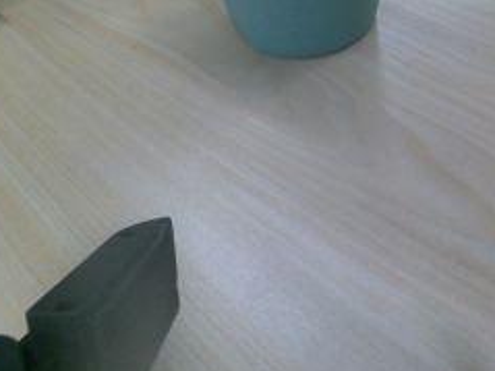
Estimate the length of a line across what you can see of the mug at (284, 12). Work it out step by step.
True span ≈ 6.5 cm
Endpoints: (228, 12), (375, 12)
Span in pixels = 375 - 228 = 147 px
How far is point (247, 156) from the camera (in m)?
0.172
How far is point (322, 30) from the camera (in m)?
0.189
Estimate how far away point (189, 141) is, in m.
0.178
